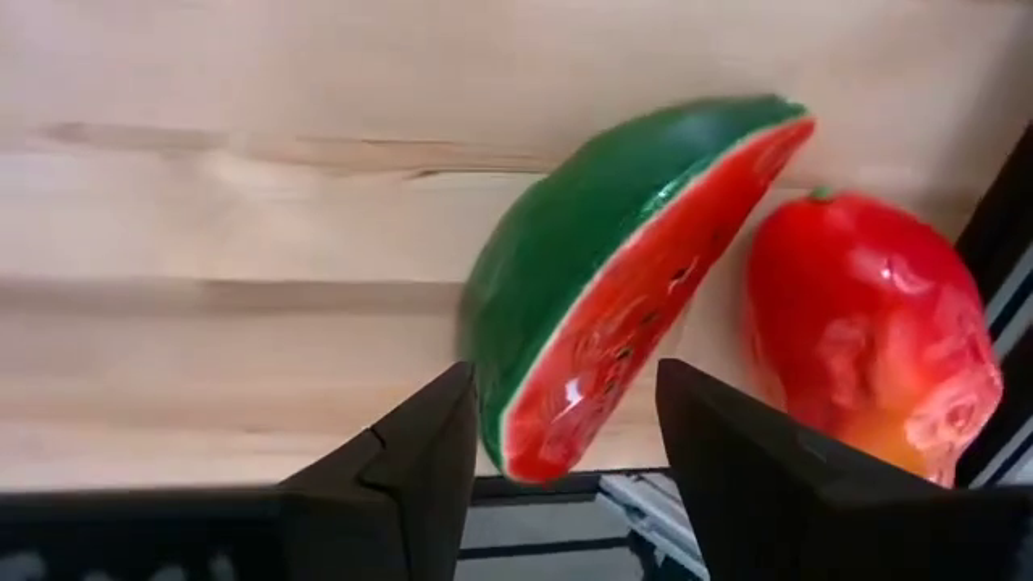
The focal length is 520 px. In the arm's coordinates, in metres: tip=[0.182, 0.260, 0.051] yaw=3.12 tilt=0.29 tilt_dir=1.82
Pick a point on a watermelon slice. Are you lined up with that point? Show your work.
Watermelon slice: pixel (610, 236)
Spot straight below the gripper: (564, 320)
Offset right in the picture ≈ 0.011 m
Offset up in the picture ≈ 0.019 m
Picture right, in the arm's axes = (cos(yaw), sin(yaw)) = (cos(3.12), sin(3.12)) = (-1.000, 0.022)
Picture up, in the arm's axes = (-sin(yaw), cos(yaw)) = (-0.022, -1.000)
Move = offset right × picture right + offset up × picture up = 0.011 × (-1.000, 0.022) + 0.019 × (-0.022, -1.000) = (-0.011, -0.019) m
Target = tip + move = (0.182, 0.260) + (-0.011, -0.019) = (0.171, 0.241) m
Length of the move = √((-0.011)² + (-0.019)²) = 0.022 m
Lined up (within 0.02 m)? 0.022 ≥ 0.02, so no
